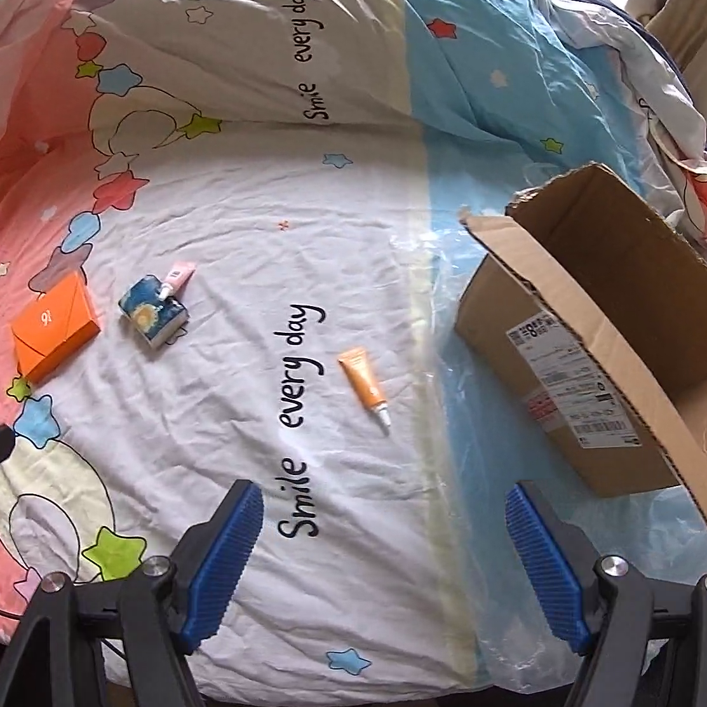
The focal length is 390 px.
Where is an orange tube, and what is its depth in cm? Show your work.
Position in the image: (364, 381)
Endpoints: (348, 351), (388, 430)
Span in pixels = √((388 - 348)² + (430 - 351)²) = 89 px
True span ≈ 7.8 cm
Distance = focal length · true span / span in pixels = 390 · 7.8 / 89 = 34.2 cm
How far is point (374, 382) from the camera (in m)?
0.334
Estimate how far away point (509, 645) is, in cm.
22.9
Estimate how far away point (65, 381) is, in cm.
29.1
